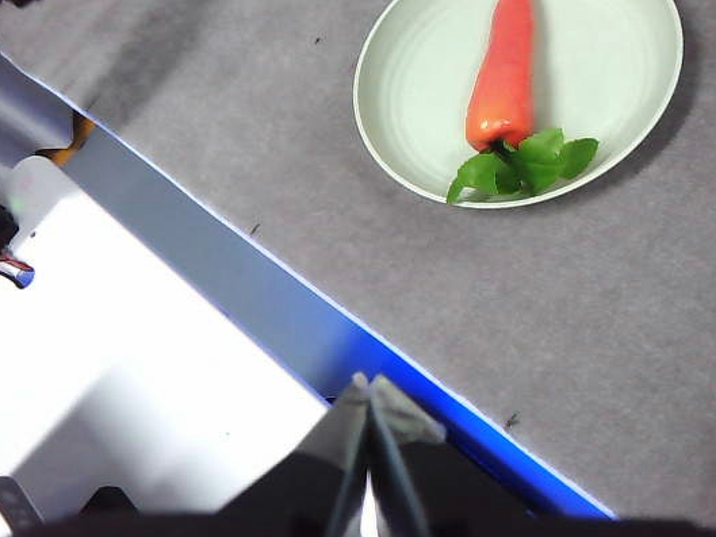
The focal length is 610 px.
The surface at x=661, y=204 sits 0.34 meters from the camera.
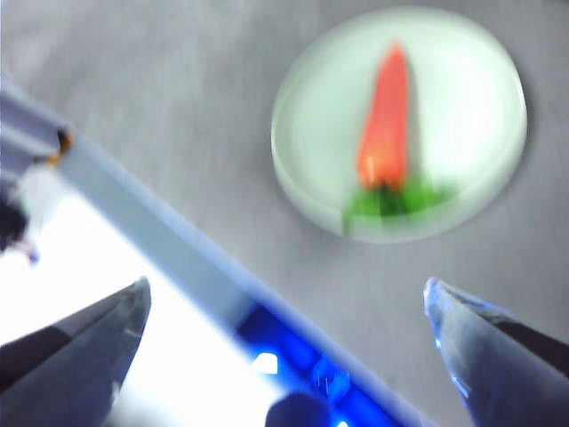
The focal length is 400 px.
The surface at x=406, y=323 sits 0.30 meters from the camera.
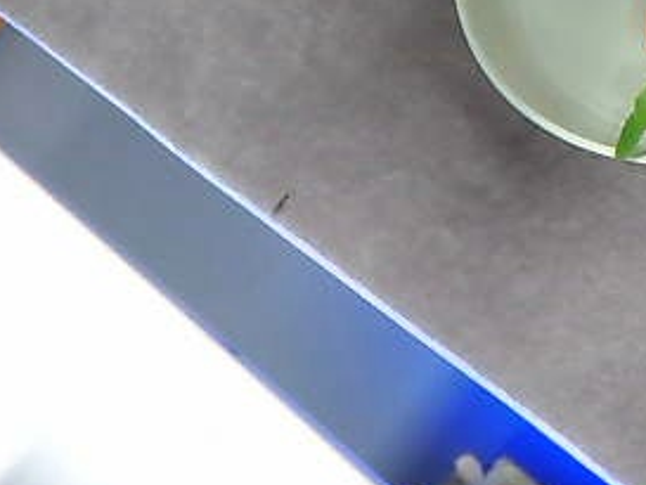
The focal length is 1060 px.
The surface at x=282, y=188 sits 0.44 meters from the camera.
